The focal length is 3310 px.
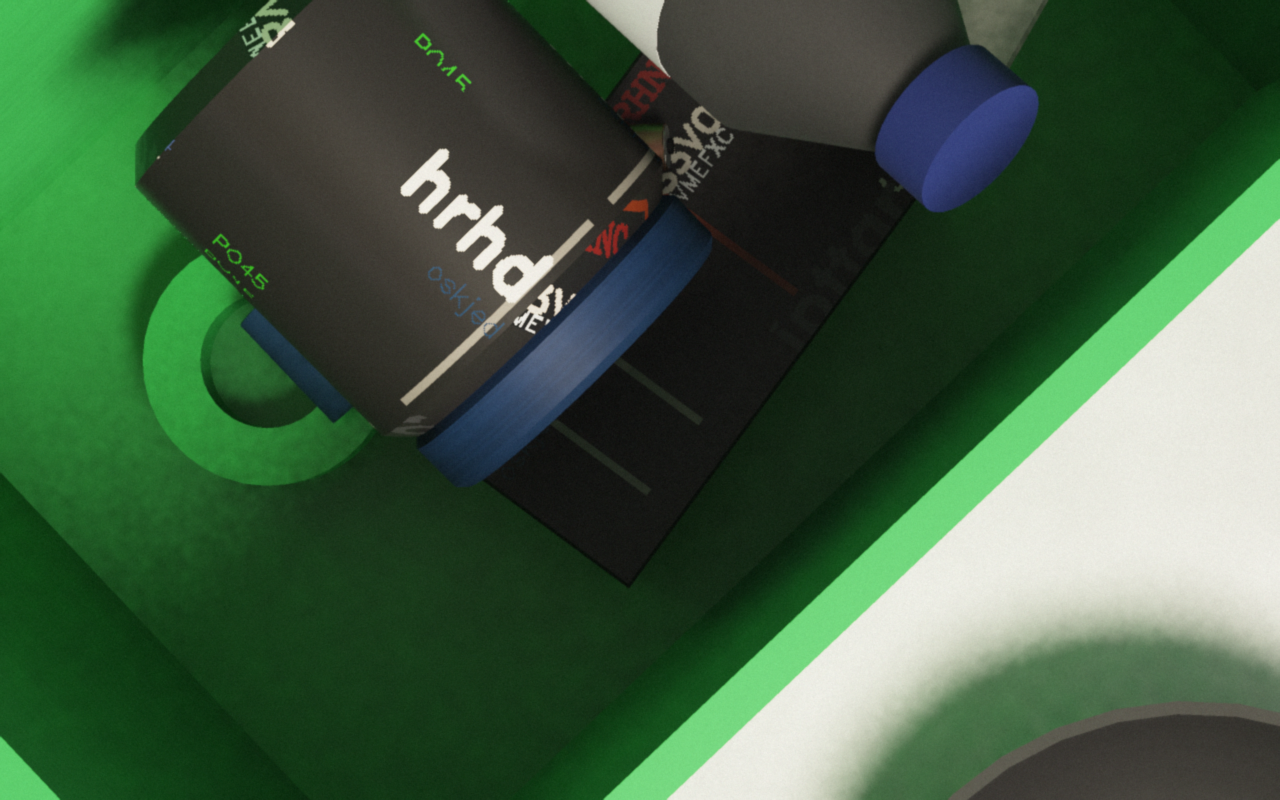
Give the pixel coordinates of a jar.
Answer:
(424, 213)

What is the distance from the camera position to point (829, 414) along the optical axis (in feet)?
2.632

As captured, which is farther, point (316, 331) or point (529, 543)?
point (529, 543)

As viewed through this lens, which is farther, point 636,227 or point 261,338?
point 261,338

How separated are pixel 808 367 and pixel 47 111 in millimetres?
194

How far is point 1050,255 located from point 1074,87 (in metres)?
0.041

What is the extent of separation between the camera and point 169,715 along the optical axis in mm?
735

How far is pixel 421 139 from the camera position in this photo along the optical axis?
645mm

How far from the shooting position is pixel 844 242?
0.730 m

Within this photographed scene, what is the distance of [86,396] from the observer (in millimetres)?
802

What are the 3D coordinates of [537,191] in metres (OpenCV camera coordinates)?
(-0.020, -0.041, 0.650)

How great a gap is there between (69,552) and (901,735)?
20.6 cm

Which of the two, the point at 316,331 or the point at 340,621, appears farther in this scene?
the point at 340,621

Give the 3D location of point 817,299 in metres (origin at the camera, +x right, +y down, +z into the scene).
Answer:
(0.039, -0.022, 0.730)

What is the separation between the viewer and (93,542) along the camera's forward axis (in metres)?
0.802

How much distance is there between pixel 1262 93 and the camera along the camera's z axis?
0.778 metres

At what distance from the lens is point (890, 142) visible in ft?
2.036

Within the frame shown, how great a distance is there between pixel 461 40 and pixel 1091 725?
228 millimetres
